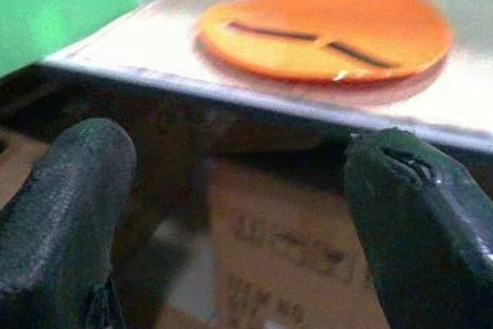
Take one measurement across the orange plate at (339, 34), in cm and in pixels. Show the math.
Real size ≈ 22.4 cm
Opposite edges: (201, 34), (452, 34)
Apparent size = 452 - 201 = 251 px
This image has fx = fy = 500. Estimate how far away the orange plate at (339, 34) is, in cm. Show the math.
Depth = focal length · real size / apparent size = 500 · 22.4 / 251 = 44.6 cm
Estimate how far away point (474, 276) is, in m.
0.060
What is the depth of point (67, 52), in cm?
50.0
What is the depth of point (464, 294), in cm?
6.2
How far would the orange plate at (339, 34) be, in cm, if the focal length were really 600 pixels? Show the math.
Depth = focal length · real size / apparent size = 600 · 22.4 / 251 = 53.5 cm
